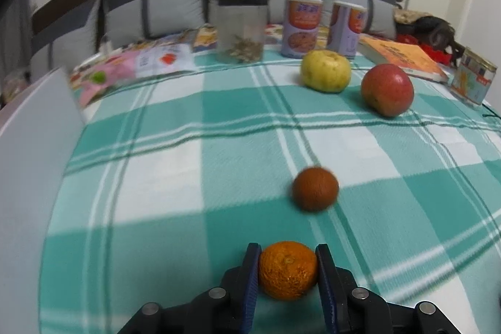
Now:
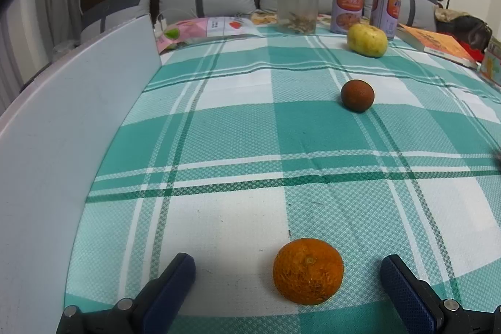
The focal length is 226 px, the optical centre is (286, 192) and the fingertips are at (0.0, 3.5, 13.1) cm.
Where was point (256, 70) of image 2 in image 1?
[184, 142]
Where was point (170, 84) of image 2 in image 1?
[90, 164]
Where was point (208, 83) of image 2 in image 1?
[128, 167]
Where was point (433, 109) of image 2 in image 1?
[412, 175]
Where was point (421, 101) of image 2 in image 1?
[397, 163]
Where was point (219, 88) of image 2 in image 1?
[139, 180]
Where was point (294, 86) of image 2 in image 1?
[230, 173]
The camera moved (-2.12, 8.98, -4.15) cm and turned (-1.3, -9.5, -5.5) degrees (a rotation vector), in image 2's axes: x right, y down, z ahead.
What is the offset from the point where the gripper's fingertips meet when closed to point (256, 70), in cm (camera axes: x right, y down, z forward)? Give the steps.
Same point in image 1: (184, 142)
Lens distortion: too large to triangulate
Estimated depth ~ 24.9 cm
Right of the camera ~ -3.7 cm
Down from the camera ~ -15.1 cm
Offset = (right, down, depth) - fingertips = (-3.7, -15.1, 24.9) - (0.0, 3.5, 13.1) = (-3.7, -18.6, 11.8) cm
Between the fingers? no
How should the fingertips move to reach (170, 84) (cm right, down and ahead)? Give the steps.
Same point in image 1: (90, 164)
Lens distortion: too large to triangulate
Estimated depth ~ 24.2 cm
Right of the camera ~ -15.1 cm
Down from the camera ~ -14.1 cm
Offset = (right, down, depth) - fingertips = (-15.1, -14.1, 24.2) - (0.0, 3.5, 13.1) = (-15.1, -17.6, 11.1) cm
Between the fingers? no
